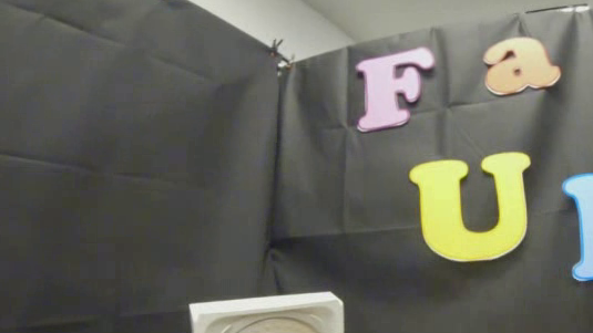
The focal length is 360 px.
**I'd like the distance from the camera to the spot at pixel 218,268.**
109.3 cm

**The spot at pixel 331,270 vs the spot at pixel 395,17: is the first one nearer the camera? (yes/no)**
yes

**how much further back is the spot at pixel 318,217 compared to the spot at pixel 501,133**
27.2 cm

